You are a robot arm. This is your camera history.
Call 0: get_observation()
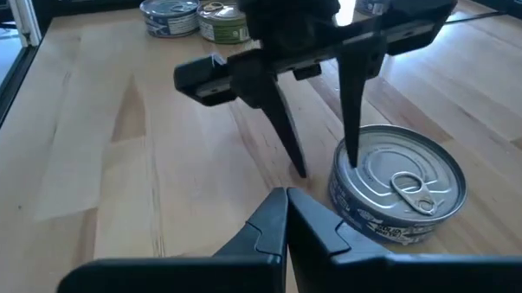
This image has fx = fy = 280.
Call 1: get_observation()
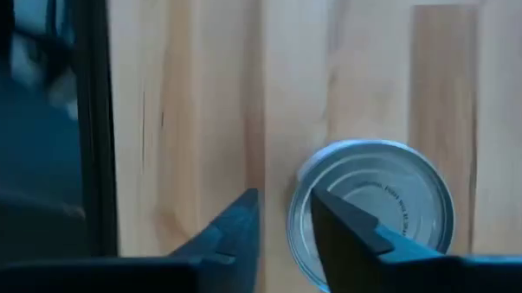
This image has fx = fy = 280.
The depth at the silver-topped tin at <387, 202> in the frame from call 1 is 143mm.
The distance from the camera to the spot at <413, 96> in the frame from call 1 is 167mm.
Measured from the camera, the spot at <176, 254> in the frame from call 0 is 180mm away.
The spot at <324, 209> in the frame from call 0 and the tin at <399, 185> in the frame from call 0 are 120mm apart.
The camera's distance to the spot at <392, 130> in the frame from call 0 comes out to 213mm.
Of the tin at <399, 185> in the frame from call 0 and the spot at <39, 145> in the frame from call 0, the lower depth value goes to the tin at <399, 185> in the frame from call 0.
